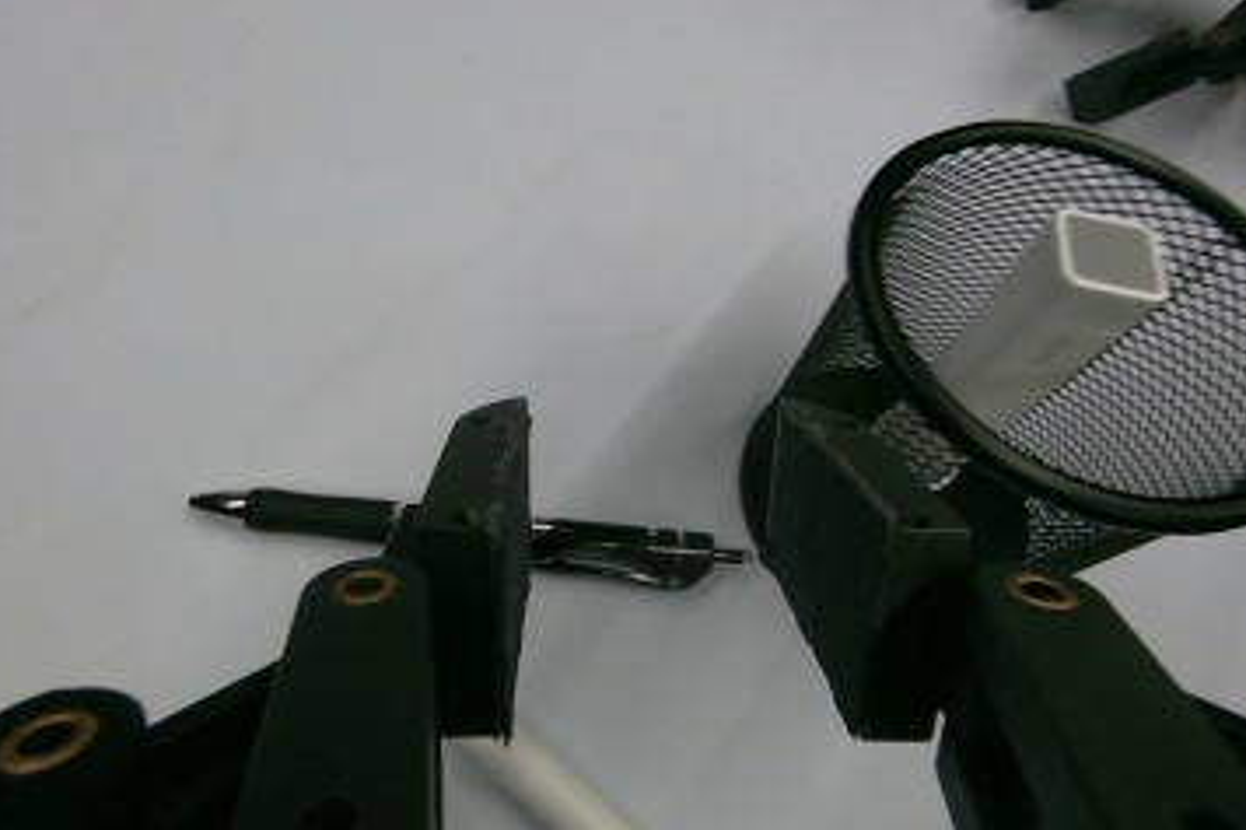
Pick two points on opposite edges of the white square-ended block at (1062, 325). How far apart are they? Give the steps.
True size ≈ 2.5 cm
Edge pixels: (1011, 274), (1095, 358)
Size in pixels = √((1095 − 1011)² + (358 − 274)²) = 119 px
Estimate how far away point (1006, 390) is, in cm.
17.2
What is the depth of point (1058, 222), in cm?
14.8
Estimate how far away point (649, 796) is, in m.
0.180
